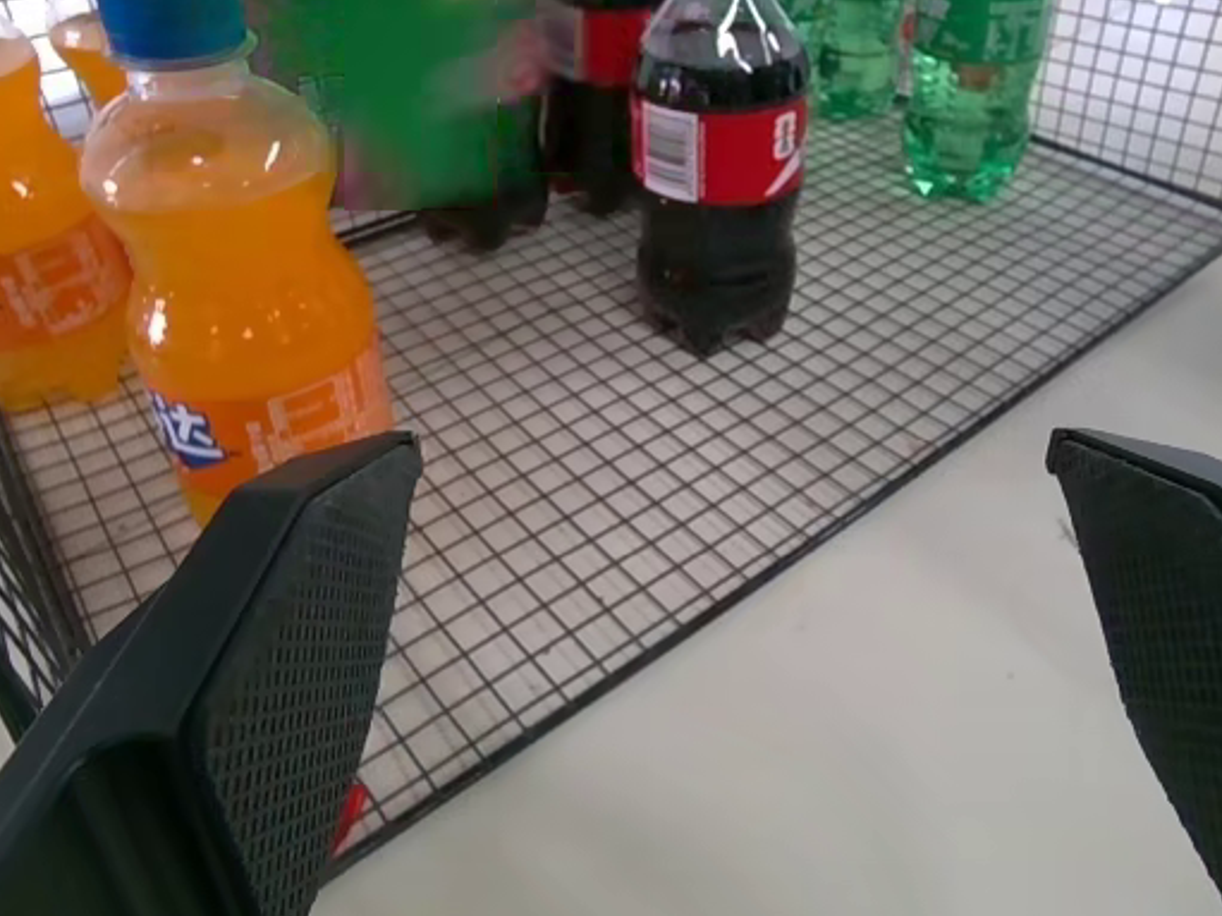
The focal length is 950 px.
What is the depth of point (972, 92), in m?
0.414
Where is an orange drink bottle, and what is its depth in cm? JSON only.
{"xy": [206, 166], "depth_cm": 20.6}
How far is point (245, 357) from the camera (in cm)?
22.7
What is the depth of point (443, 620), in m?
0.256
